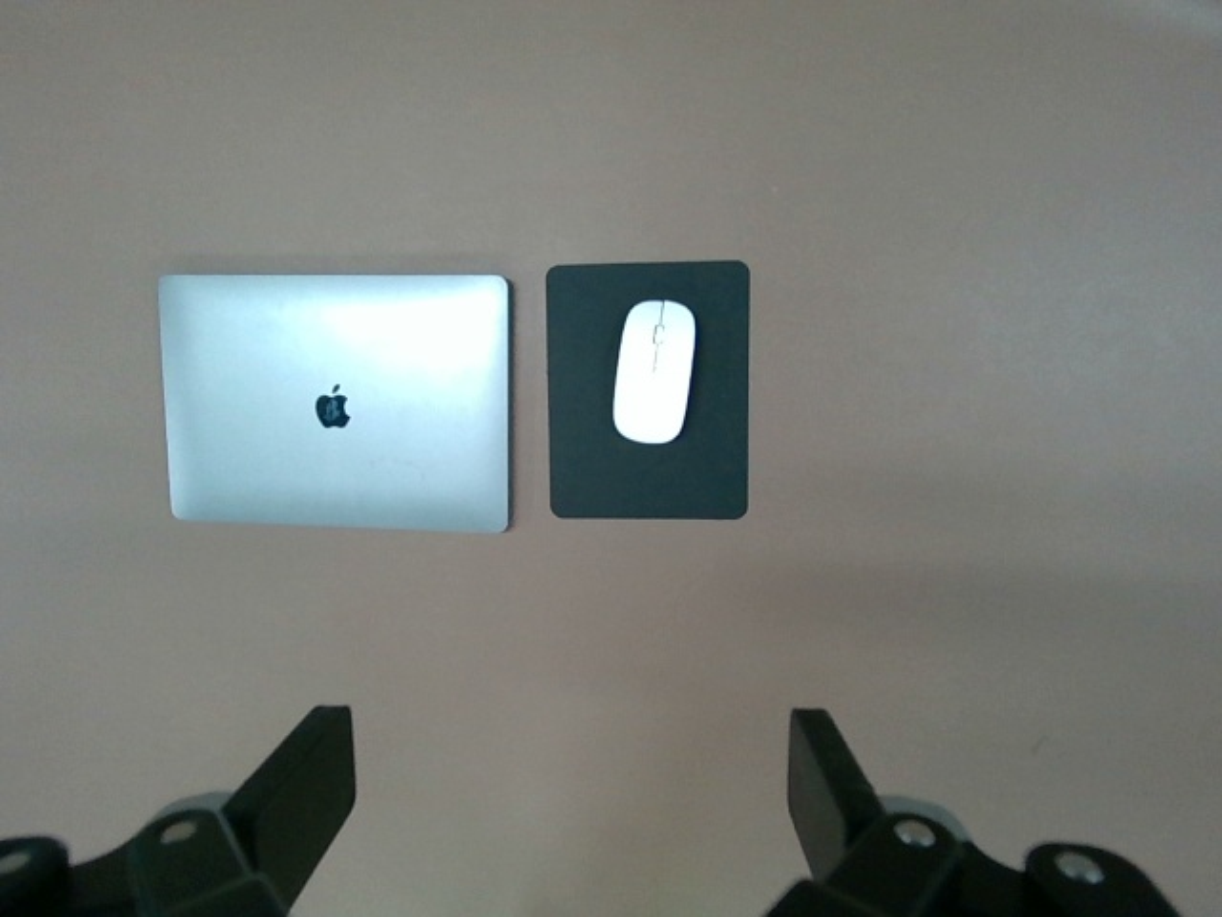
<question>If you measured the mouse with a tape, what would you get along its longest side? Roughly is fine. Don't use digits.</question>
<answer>twelve centimetres</answer>
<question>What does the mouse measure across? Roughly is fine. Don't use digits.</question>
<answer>six centimetres</answer>
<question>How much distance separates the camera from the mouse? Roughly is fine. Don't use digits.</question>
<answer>fifty-nine centimetres</answer>
